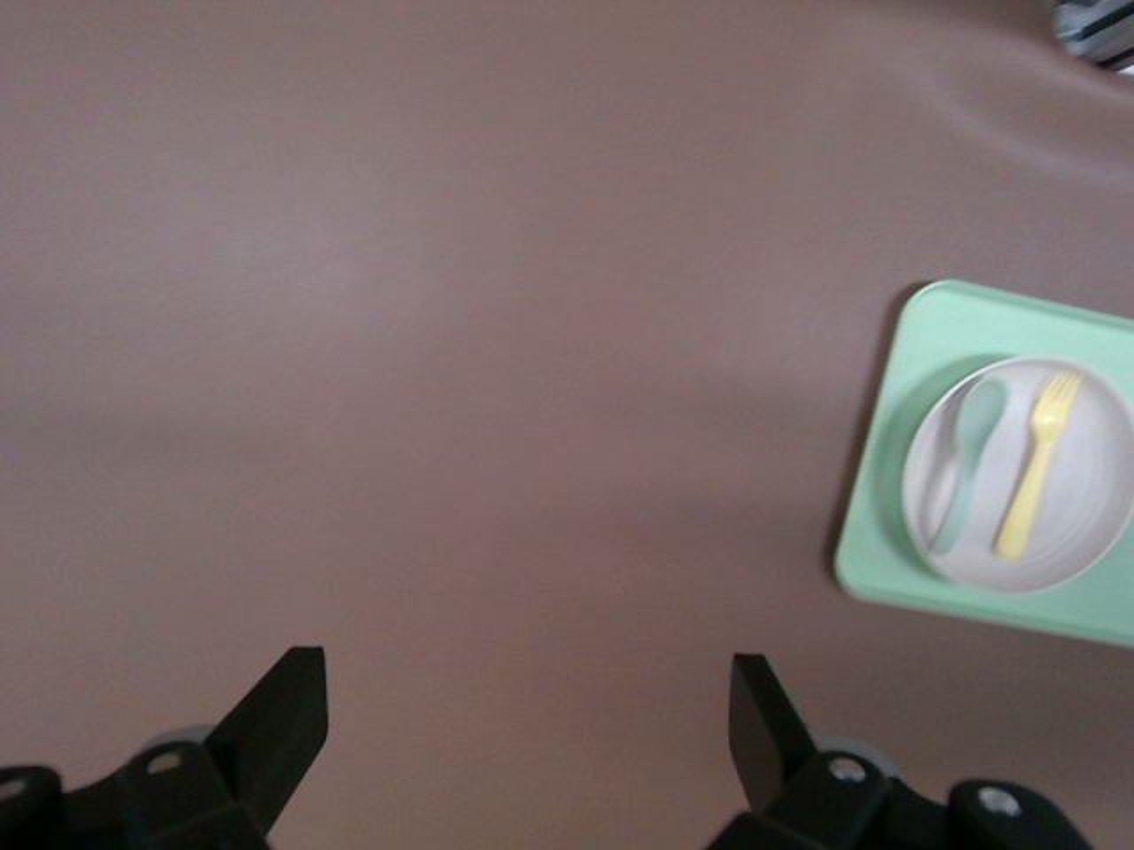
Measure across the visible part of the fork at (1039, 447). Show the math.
Real size ≈ 15.9 cm
Opposite edges: (1003, 558), (1065, 370)
Apparent size = √((1065 − 1003)² + (558 − 370)²) = 198 px
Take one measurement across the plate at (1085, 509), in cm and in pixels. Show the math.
Real size ≈ 19.3 cm
Opposite edges: (1017, 358), (1017, 592)
Apparent size = 592 − 358 = 234 px
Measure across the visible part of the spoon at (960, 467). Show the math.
Real size ≈ 14.4 cm
Opposite edges: (932, 550), (991, 379)
Apparent size = √((991 − 932)² + (550 − 379)²) = 181 px
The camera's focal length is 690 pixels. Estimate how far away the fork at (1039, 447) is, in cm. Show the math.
Distance = focal length × real size / apparent size = 690 × 15.9 / 198 = 55.4 cm
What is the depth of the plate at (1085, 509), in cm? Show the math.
Distance = focal length × real size / apparent size = 690 × 19.3 / 234 = 56.9 cm
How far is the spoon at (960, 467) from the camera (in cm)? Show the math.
Distance = focal length × real size / apparent size = 690 × 14.4 / 181 = 54.9 cm
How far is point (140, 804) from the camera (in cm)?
9.7
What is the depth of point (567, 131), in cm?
51.3
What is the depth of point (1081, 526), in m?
0.561
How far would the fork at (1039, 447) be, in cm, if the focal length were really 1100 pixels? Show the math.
Distance = focal length × real size / apparent size = 1100 × 15.9 / 198 = 88.3 cm
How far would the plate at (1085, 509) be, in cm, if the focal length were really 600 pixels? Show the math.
Distance = focal length × real size / apparent size = 600 × 19.3 / 234 = 49.5 cm
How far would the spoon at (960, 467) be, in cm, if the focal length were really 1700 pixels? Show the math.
Distance = focal length × real size / apparent size = 1700 × 14.4 / 181 = 135.2 cm
